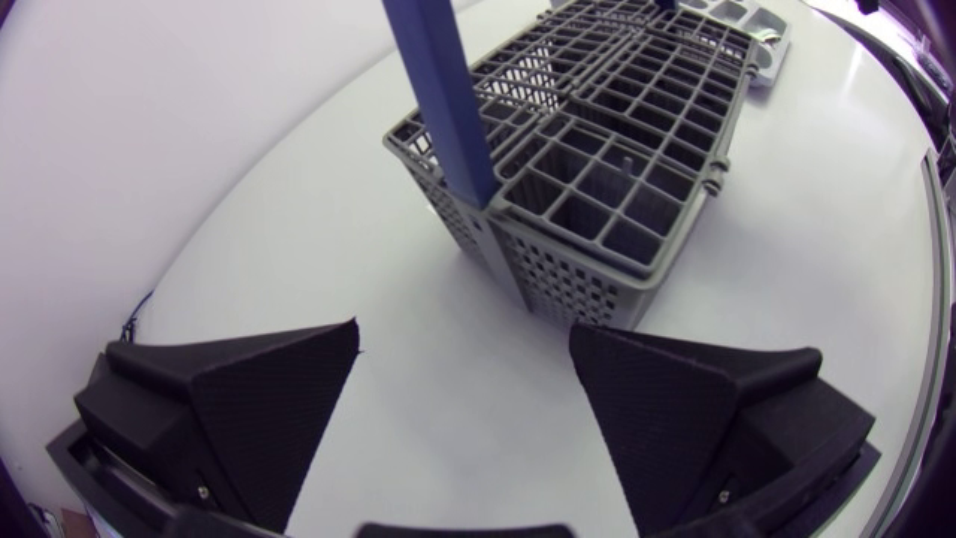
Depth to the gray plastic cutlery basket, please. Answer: 5.1 inches
